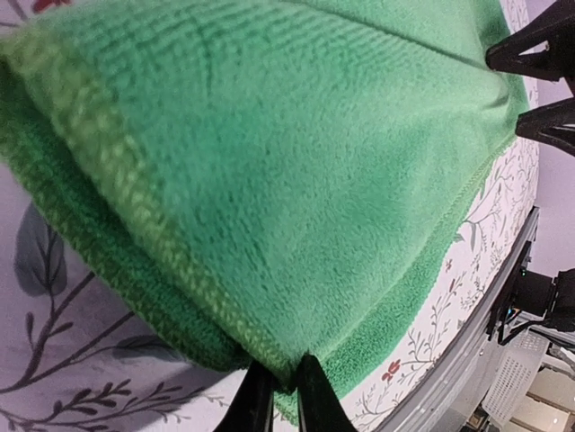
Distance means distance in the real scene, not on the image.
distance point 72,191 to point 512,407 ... 96.4 cm
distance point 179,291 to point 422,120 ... 10.5 cm
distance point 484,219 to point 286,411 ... 22.0 cm
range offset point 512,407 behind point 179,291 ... 46.9 cm
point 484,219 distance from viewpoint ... 22.5 cm
